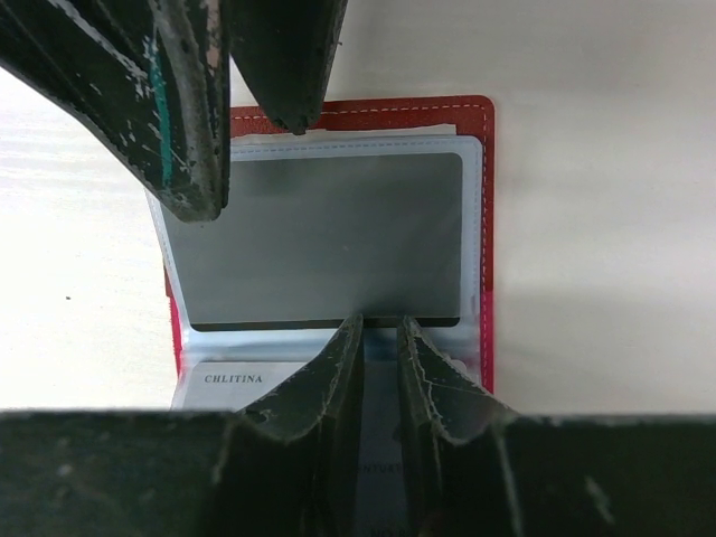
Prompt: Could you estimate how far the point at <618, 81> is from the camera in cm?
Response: 13.7

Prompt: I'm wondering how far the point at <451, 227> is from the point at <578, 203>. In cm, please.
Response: 4.1

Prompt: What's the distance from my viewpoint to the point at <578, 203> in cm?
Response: 14.3

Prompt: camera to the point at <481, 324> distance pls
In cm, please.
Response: 15.0

